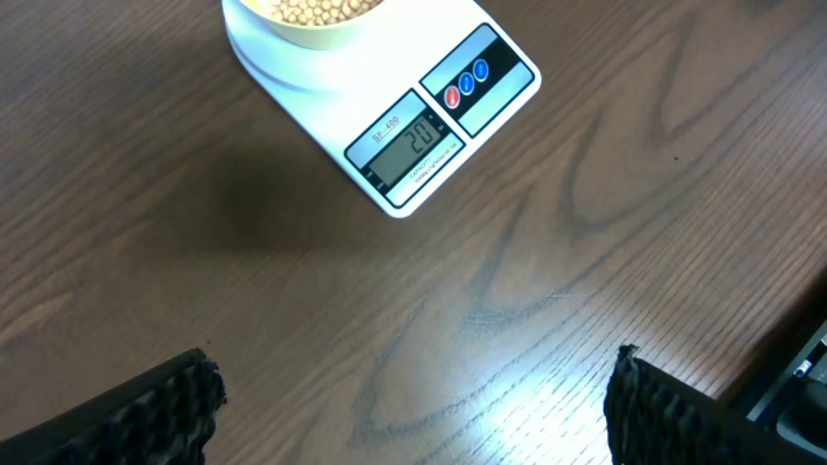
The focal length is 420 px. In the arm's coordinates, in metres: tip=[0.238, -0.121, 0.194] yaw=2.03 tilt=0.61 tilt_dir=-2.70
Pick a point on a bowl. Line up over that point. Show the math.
Bowl: at (331, 36)
Spot straight below the gripper: (411, 324)
Gap right in the image ≈ -0.050 m
Gap up in the image ≈ 0.170 m
Image right, in the arm's axes = (cos(yaw), sin(yaw)) = (cos(2.03), sin(2.03)) = (-0.443, 0.896)
Image up, in the arm's axes = (-sin(yaw), cos(yaw)) = (-0.896, -0.443)
Move = gap right * image right + gap up * image up = -0.050 * (-0.443, 0.896) + 0.170 * (-0.896, -0.443) = (-0.130, -0.120) m
New position = tip + move = (0.238, -0.121) + (-0.130, -0.120) = (0.108, -0.241) m
Length of the move = sqrt((-0.130)^2 + (-0.120)^2) = 0.177 m
Lined up already (within 0.02 m)? 0.177 >= 0.02, so no
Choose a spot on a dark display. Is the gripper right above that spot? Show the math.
Dark display: at (411, 146)
Spot straight below the gripper: (411, 324)
Gap right in the image ≈ -0.002 m
Gap up in the image ≈ 0.123 m
Image right, in the arm's axes = (cos(yaw), sin(yaw)) = (cos(2.03), sin(2.03)) = (-0.443, 0.896)
Image up, in the arm's axes = (-sin(yaw), cos(yaw)) = (-0.896, -0.443)
Move = gap right * image right + gap up * image up = -0.002 * (-0.443, 0.896) + 0.123 * (-0.896, -0.443) = (-0.109, -0.056) m
New position = tip + move = (0.238, -0.121) + (-0.109, -0.056) = (0.129, -0.177) m
Length of the move = sqrt((-0.109)^2 + (-0.056)^2) = 0.123 m
Lined up (within 0.02 m)? 0.123 >= 0.02, so no
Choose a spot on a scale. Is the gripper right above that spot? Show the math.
Scale: at (401, 98)
Spot straight below the gripper: (411, 324)
Gap right in the image ≈ -0.010 m
Gap up in the image ≈ 0.156 m
Image right, in the arm's axes = (cos(yaw), sin(yaw)) = (cos(2.03), sin(2.03)) = (-0.443, 0.896)
Image up, in the arm's axes = (-sin(yaw), cos(yaw)) = (-0.896, -0.443)
Move = gap right * image right + gap up * image up = -0.010 * (-0.443, 0.896) + 0.156 * (-0.896, -0.443) = (-0.135, -0.078) m
New position = tip + move = (0.238, -0.121) + (-0.135, -0.078) = (0.103, -0.199) m
Length of the move = sqrt((-0.135)^2 + (-0.078)^2) = 0.156 m
Lined up (within 0.02 m)? 0.156 >= 0.02, so no
